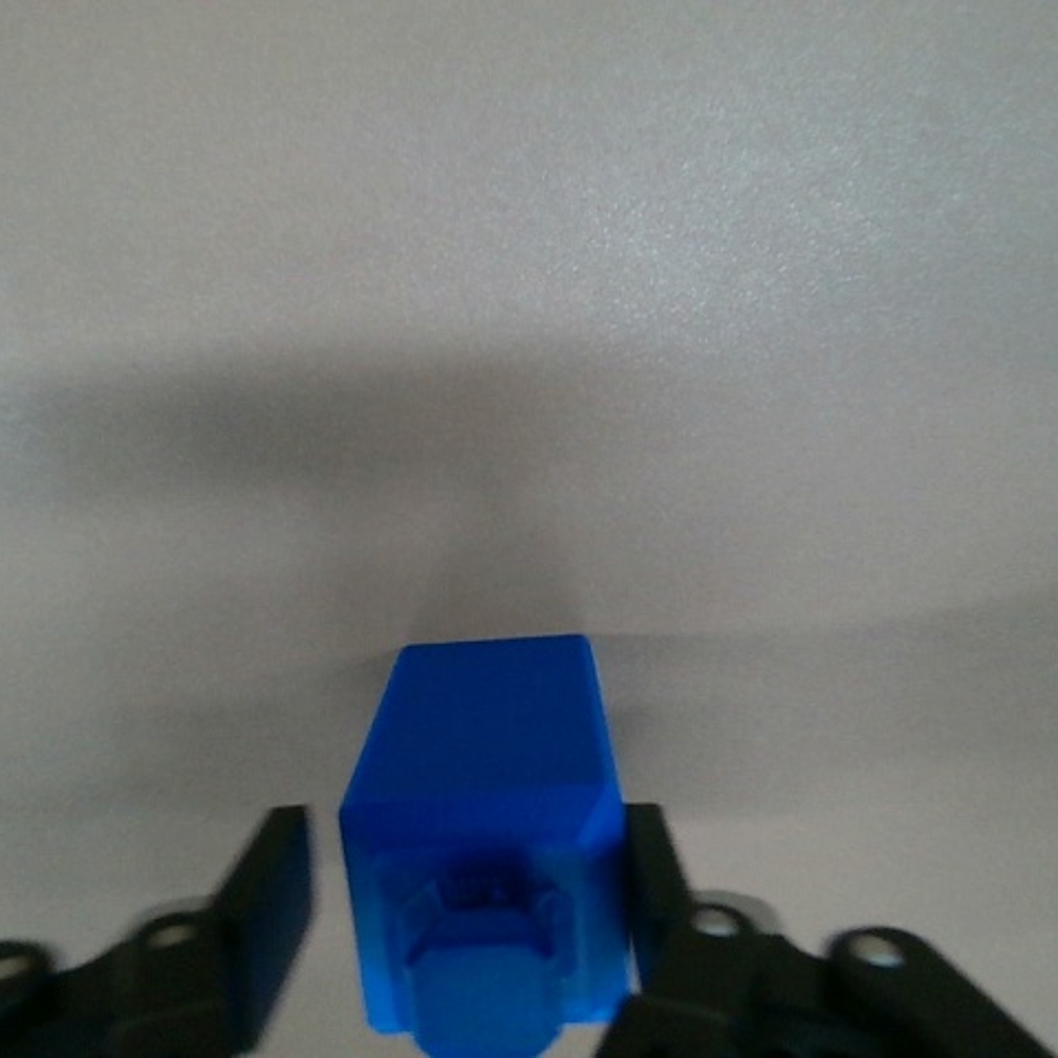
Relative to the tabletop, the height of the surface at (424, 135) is 0.000m.
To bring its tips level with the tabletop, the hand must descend 0.048m.
